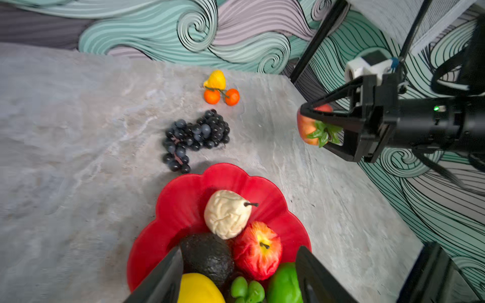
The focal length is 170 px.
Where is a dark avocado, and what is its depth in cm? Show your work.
Location: (207, 255)
Edge pixels: (179, 243), (234, 269)
Size in pixels = √((234 - 179)² + (269 - 243)²) = 61 px
Real size ≈ 7.8 cm
Depth = focal length × real size / size in pixels = 170 × 7.8 / 61 = 21.7 cm
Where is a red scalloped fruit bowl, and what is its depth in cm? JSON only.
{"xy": [184, 202], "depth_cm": 25.7}
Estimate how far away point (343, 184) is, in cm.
47.9
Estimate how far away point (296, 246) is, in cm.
28.4
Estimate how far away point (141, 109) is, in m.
0.362
